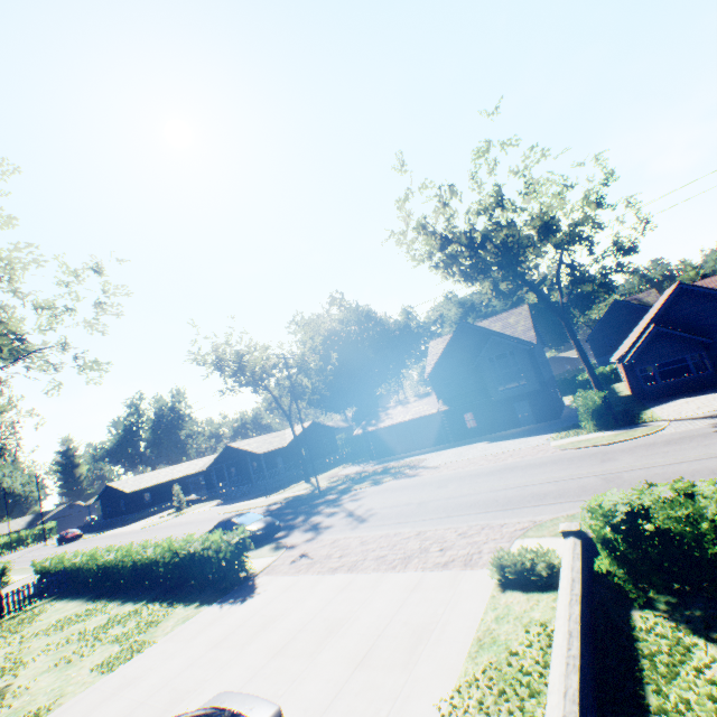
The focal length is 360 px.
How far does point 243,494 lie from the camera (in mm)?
44062

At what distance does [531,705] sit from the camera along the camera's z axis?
5.39m

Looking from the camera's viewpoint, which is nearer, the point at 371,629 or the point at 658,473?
the point at 371,629

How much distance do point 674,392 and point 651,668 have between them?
28.4 m

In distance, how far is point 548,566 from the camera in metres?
8.24

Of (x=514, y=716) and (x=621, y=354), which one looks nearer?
(x=514, y=716)

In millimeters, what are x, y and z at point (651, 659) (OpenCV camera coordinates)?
(4507, 4628, 5516)

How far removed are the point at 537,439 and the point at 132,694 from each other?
2450 centimetres

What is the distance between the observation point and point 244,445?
46156mm

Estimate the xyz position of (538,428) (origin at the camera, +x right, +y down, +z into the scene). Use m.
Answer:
(14.85, 5.78, 29.61)

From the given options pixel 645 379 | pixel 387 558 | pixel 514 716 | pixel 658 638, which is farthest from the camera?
pixel 645 379

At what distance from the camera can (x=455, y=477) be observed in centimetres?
2106

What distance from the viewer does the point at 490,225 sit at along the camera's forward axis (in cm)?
2242

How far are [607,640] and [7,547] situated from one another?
317 feet

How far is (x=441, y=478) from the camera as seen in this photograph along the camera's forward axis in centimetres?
2178

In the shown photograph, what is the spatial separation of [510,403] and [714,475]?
73.4ft

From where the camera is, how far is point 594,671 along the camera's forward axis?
5527 millimetres

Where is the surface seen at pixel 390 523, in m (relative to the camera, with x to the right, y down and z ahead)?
(1.43, 7.40, 16.06)

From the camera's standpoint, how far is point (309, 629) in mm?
9328

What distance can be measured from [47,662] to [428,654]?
13.8 meters

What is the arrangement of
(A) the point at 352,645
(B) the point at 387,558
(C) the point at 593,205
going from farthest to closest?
(C) the point at 593,205
(B) the point at 387,558
(A) the point at 352,645

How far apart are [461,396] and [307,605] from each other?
91.0ft

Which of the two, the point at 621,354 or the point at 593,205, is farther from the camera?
the point at 621,354
